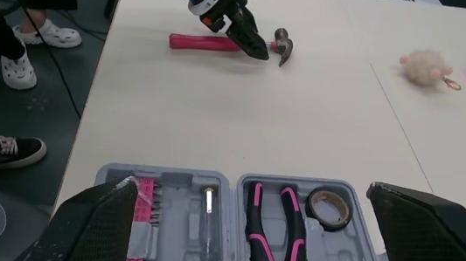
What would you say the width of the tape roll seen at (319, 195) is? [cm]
4.3 centimeters

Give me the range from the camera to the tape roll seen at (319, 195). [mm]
330 millimeters

